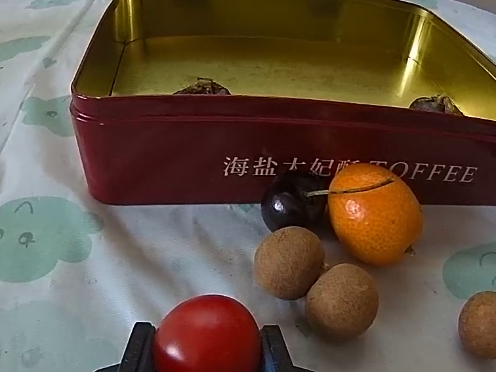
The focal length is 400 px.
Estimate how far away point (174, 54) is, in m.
0.265
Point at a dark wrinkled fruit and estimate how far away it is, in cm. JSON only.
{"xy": [285, 203], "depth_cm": 14.4}
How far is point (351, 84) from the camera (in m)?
0.248
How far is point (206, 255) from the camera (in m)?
0.153
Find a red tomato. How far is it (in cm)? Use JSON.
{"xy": [208, 342], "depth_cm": 10.3}
